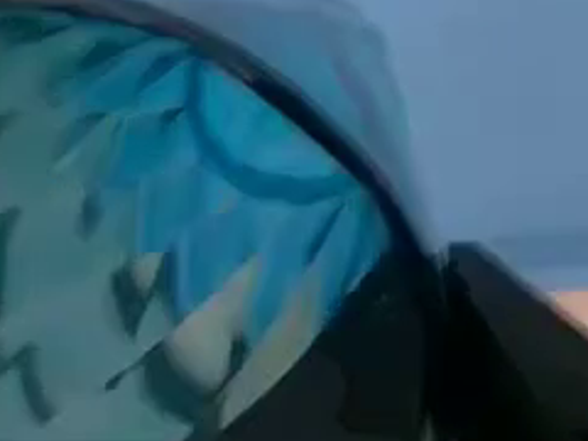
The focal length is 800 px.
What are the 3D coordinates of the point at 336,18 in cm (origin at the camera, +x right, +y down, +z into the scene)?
(2.0, -9.5, 36.7)

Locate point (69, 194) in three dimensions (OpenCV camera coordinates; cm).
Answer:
(-3.9, -0.5, 14.5)

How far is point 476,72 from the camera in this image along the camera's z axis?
34.7 cm

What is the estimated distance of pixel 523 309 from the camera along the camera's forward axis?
3.24 inches

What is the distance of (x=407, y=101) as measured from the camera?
36.5cm

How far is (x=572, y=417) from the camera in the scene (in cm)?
6.1

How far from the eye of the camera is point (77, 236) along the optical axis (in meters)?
0.14

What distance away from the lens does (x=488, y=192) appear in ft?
1.17

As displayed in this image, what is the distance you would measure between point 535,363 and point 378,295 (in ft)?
0.07

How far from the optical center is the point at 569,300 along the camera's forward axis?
1.158 feet

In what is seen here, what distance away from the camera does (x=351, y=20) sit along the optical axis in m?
0.37

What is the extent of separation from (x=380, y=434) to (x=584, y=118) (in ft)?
0.99

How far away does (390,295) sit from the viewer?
3.46 inches

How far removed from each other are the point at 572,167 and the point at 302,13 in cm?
14.4

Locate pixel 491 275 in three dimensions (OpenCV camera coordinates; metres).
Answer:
(0.023, 0.006, 0.093)

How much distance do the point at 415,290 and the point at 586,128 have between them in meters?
0.27
